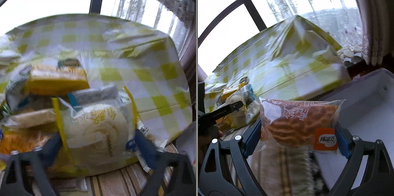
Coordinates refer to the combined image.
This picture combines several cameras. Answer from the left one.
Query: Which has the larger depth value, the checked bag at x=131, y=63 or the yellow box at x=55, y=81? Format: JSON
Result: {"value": "checked bag"}
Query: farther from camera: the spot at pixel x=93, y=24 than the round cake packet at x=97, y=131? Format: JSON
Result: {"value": true}
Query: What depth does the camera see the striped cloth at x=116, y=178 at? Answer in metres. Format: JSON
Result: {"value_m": 0.094}
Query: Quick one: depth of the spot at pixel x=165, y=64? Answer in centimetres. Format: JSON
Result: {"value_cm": 24.8}
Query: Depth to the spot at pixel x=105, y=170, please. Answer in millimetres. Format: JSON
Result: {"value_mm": 102}
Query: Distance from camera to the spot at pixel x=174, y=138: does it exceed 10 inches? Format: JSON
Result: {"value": false}
